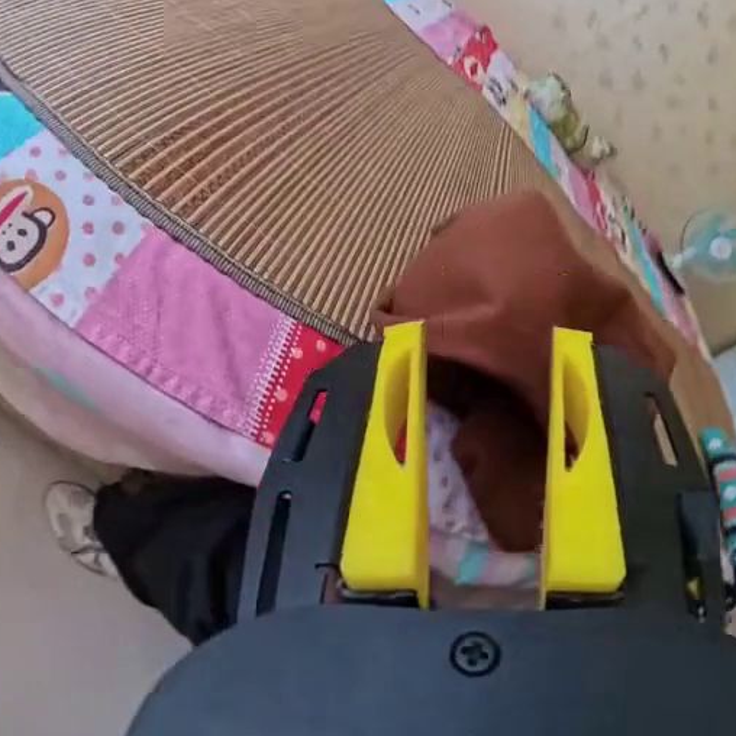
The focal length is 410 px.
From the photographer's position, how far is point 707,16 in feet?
3.15

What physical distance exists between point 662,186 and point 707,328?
1.23 metres

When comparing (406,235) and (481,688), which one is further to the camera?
(406,235)

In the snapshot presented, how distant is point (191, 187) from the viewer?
344mm

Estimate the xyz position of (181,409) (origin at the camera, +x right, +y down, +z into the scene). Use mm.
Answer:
(-131, 29, 278)

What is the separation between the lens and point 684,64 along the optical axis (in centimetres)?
118.2

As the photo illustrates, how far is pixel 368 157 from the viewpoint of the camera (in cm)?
52.8

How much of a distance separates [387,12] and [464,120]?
16.52 inches

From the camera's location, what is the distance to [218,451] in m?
0.29

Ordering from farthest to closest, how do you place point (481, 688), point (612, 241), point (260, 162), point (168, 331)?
point (612, 241), point (260, 162), point (168, 331), point (481, 688)

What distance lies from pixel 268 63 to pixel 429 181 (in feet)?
0.98

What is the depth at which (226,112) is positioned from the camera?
0.40 meters

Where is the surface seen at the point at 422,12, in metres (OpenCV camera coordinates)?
(0.091, -1.179, 1.051)

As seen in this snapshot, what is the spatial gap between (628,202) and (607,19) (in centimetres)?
98.7

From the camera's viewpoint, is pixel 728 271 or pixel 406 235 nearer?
pixel 406 235

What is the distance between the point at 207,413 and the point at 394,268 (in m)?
0.26

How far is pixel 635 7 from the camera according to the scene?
1.10 metres

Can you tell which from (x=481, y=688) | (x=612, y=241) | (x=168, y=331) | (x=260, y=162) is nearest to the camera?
(x=481, y=688)

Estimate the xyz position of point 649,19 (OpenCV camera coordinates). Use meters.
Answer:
(1.149, -1.616, 1.110)

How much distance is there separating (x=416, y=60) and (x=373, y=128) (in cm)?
44.6

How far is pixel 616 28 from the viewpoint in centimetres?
120.9

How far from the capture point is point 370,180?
19.98 inches
